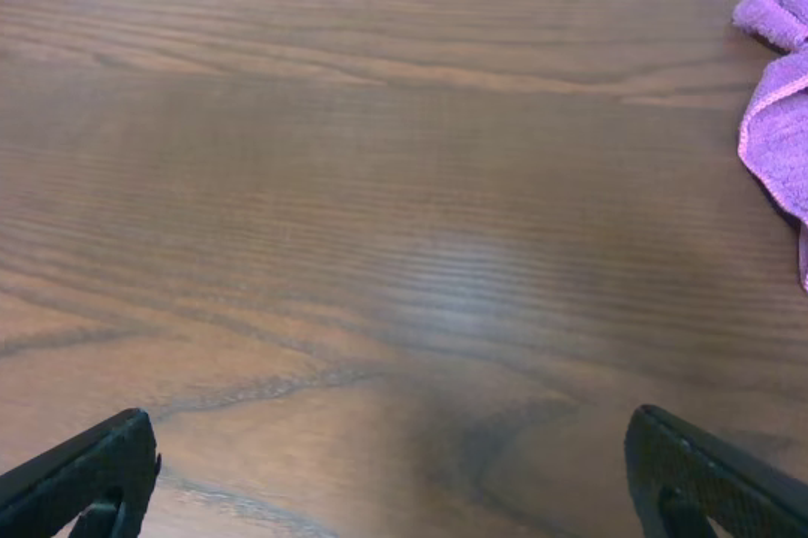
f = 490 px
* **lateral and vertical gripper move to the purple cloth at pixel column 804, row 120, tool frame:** right by 211 mm, up by 38 mm
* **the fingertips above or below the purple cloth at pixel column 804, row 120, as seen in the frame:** below
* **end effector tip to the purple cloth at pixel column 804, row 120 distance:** 280 mm
